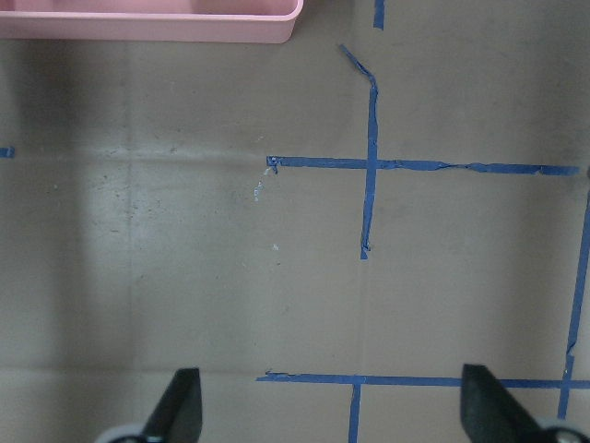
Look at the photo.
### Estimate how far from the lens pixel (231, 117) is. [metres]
0.440 metres

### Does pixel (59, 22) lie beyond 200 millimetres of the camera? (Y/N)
Y

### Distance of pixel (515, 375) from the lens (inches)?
19.0 inches

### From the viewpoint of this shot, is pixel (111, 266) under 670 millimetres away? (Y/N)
Y

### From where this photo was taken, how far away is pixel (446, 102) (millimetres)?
440 millimetres

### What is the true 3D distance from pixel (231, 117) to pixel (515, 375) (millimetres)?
423 millimetres

